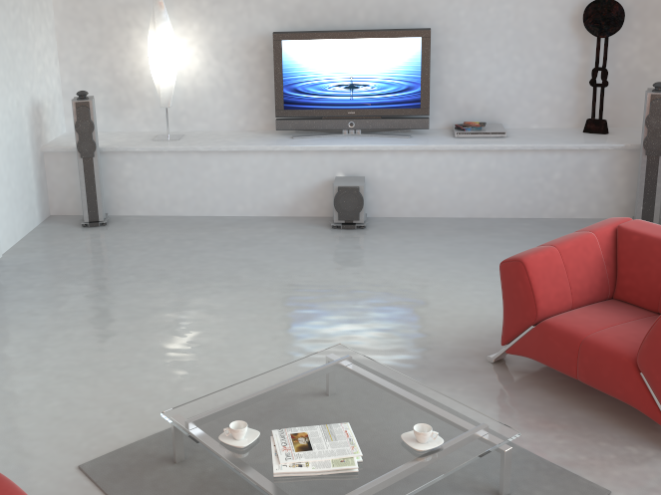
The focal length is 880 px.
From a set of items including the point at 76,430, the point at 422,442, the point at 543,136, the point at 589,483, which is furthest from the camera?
the point at 543,136

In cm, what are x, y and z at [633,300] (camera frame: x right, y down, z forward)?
(164, 28, 497)

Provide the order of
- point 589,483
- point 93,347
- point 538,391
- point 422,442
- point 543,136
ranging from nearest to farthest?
point 422,442, point 589,483, point 538,391, point 93,347, point 543,136

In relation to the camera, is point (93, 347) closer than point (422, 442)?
No

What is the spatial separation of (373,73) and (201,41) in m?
1.60

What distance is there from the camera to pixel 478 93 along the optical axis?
792 centimetres

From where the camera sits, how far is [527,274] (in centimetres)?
475

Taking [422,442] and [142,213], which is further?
[142,213]

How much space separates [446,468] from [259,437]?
0.80m

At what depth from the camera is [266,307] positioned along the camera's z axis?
5.91 metres

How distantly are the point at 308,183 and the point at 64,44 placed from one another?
8.74 ft

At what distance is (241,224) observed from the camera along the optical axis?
759 cm

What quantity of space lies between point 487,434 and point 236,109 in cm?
496

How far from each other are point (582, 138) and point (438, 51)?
1.44 m

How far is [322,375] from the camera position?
4369mm

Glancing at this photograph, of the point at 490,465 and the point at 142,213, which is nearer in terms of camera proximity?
the point at 490,465

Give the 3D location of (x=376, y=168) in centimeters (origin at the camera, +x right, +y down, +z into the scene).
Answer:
(39, -68, 760)

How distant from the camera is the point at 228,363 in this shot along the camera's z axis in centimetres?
514

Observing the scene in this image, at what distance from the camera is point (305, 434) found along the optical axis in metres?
3.80

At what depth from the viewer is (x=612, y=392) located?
4.43m

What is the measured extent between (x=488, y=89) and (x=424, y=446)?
482 cm

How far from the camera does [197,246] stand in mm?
7072

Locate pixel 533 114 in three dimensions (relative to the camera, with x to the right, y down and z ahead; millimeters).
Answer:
(1796, -1188, 7956)
